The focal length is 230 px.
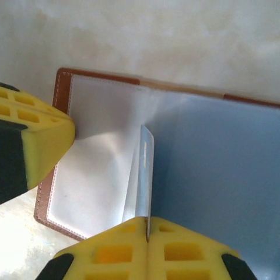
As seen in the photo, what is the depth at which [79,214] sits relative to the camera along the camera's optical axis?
0.150 meters

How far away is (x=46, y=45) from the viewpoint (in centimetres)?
15.2

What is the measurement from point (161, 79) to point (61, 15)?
80 mm

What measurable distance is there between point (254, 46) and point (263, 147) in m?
0.046

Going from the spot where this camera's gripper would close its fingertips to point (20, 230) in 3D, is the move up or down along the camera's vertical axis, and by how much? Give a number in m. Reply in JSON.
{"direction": "down", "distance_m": 0.033}

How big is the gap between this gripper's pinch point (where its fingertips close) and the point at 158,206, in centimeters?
3.3

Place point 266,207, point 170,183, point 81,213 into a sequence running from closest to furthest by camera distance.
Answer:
point 266,207
point 170,183
point 81,213

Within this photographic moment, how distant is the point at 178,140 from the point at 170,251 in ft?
0.194

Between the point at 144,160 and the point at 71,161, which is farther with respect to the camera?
the point at 71,161

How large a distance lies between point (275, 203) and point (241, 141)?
0.030 meters

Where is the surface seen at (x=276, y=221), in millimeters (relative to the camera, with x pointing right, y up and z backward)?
(59, -35, -97)

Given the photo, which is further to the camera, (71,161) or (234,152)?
(71,161)

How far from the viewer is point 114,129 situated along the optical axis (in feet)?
0.441

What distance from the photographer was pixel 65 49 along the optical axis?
14.6cm

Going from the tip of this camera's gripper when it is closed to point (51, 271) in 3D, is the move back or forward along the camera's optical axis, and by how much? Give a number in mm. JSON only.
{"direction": "back", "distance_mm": 37}

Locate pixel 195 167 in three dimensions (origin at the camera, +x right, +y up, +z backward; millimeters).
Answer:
(28, -14, -114)

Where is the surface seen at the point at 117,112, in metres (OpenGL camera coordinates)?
(-0.013, 0.016, -0.133)

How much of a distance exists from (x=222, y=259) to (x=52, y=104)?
0.442ft

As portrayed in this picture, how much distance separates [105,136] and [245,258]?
9.6cm

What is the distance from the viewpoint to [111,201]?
5.46 inches

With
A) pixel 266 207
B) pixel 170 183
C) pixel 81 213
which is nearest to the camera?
pixel 266 207

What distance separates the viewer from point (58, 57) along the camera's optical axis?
0.148 m

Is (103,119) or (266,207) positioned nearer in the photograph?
(266,207)

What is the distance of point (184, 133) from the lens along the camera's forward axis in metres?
0.115

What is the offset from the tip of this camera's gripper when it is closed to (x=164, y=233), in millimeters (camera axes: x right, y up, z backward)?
(6, 6, 18)

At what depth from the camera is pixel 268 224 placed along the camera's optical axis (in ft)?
0.324

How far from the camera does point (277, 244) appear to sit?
9.8 centimetres
